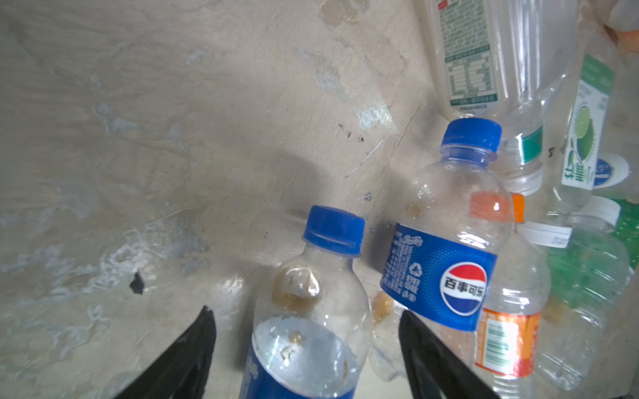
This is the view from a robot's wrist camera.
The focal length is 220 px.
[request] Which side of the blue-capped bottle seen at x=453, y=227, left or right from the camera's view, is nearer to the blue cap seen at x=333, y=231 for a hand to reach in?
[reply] left
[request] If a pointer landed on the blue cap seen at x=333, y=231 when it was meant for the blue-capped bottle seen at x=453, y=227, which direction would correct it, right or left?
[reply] right
